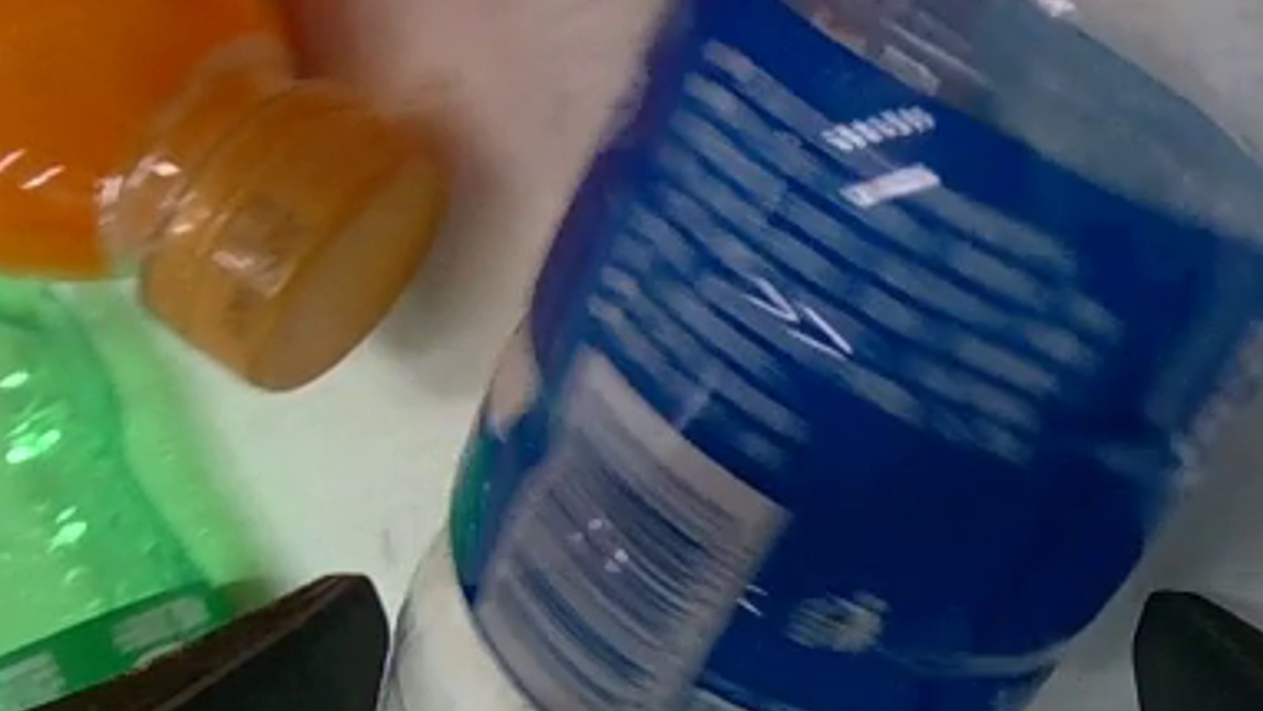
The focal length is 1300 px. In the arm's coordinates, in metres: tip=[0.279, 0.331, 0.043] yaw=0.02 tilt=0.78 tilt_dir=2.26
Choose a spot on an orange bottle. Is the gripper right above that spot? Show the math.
Orange bottle: pixel (24, 51)
Spot straight below the gripper: (759, 630)
Error right in the picture ≈ -0.087 m
Error up in the picture ≈ 0.063 m
Picture right, in the arm's axes = (cos(yaw), sin(yaw)) = (cos(0.02), sin(0.02)) = (1.000, 0.020)
Picture up, in the arm's axes = (-sin(yaw), cos(yaw)) = (-0.020, 1.000)
Move = error right × picture right + error up × picture up = -0.087 × (1.000, 0.020) + 0.063 × (-0.020, 1.000) = (-0.088, 0.061) m
Target = tip + move = (0.279, 0.331) + (-0.088, 0.061) = (0.191, 0.392) m
Length of the move = √((-0.088)² + 0.061²) = 0.107 m
Lined up (within 0.02 m)? 0.107 ≥ 0.02, so no
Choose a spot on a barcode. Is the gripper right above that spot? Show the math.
Barcode: pixel (626, 557)
Spot straight below the gripper: (759, 630)
Error right in the picture ≈ 0.005 m (measured in the arm's xy plane; from this camera angle, the point appears left of the landing spot)
Error up in the picture ≈ 0.019 m
Picture right, in the arm's axes = (cos(yaw), sin(yaw)) = (cos(0.02), sin(0.02)) = (1.000, 0.020)
Picture up, in the arm's axes = (-sin(yaw), cos(yaw)) = (-0.020, 1.000)
Move = error right × picture right + error up × picture up = 0.005 × (1.000, 0.020) + 0.019 × (-0.020, 1.000) = (0.005, 0.019) m
Target = tip + move = (0.279, 0.331) + (0.005, 0.019) = (0.284, 0.350) m
Length of the move = √(0.005² + 0.019²) = 0.01965 m
Lined up (within 0.02 m)? 0.01965 < 0.02, so yes
